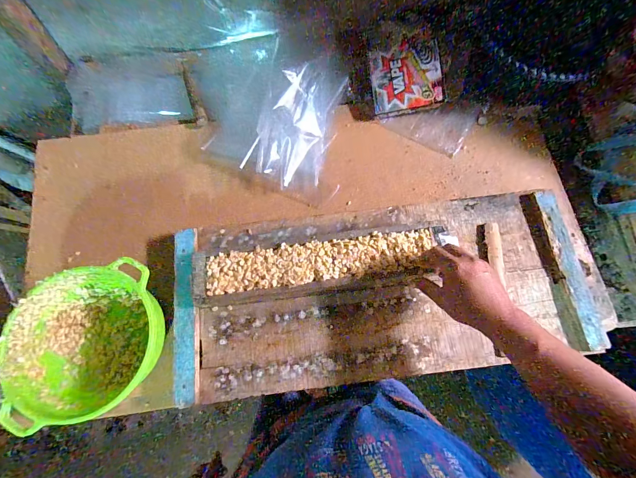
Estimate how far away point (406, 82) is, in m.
0.596
